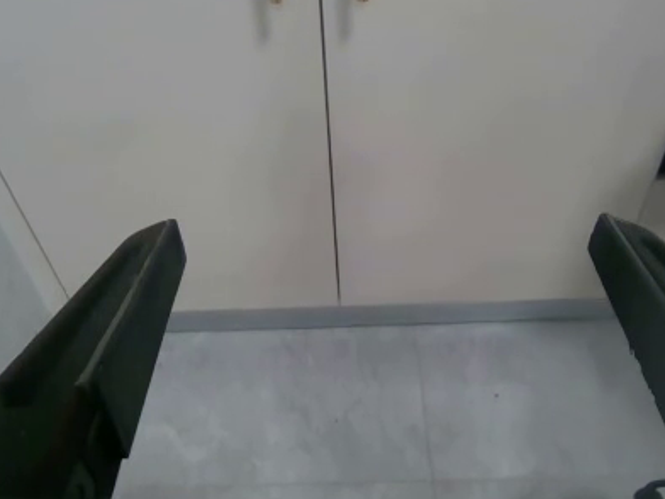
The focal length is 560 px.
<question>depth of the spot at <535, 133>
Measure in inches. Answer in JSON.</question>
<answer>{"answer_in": 26.4}</answer>
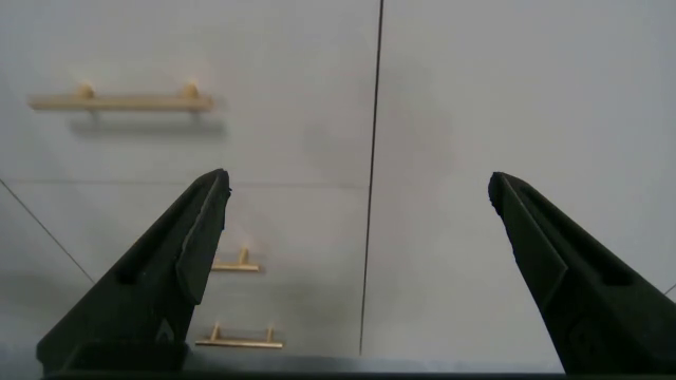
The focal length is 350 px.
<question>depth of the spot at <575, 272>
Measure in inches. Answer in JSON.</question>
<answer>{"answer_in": 3.1}</answer>
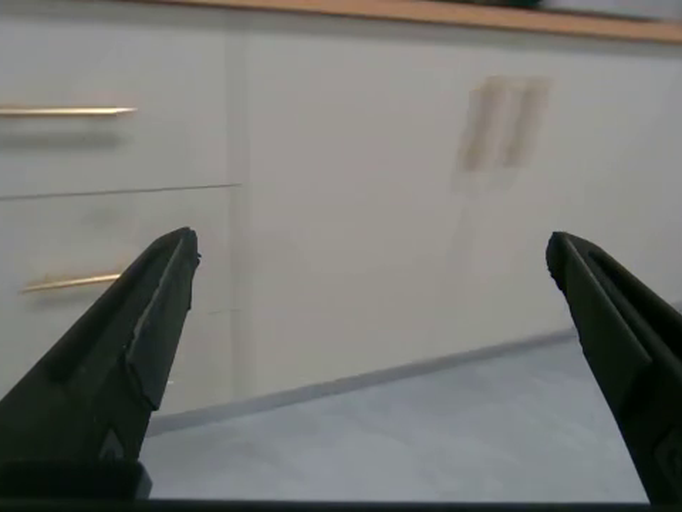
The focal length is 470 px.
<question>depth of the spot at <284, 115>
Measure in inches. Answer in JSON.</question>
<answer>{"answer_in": 26.6}</answer>
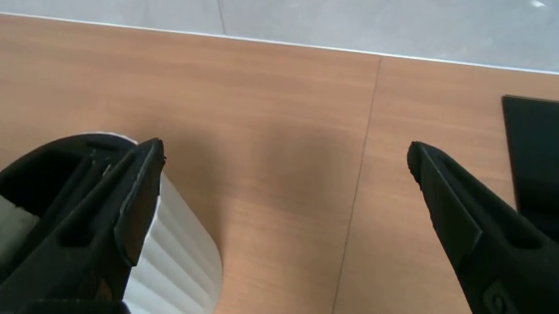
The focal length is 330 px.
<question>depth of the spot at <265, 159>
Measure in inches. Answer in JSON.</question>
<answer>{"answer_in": 20.0}</answer>
